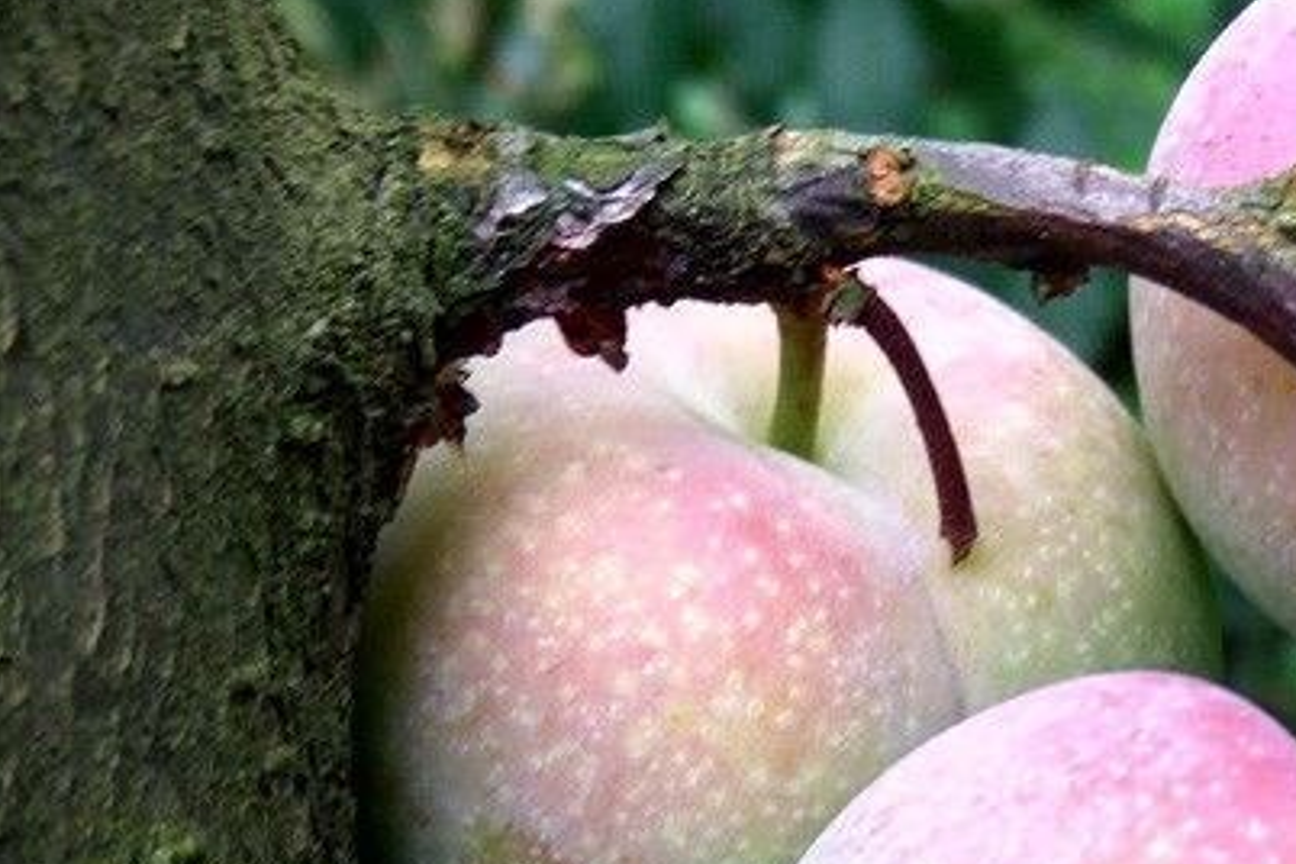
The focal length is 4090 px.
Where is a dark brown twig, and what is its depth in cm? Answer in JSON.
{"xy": [923, 407], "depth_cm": 21.8}
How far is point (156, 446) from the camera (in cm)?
19.3
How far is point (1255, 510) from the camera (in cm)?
22.1
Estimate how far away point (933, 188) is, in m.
0.20
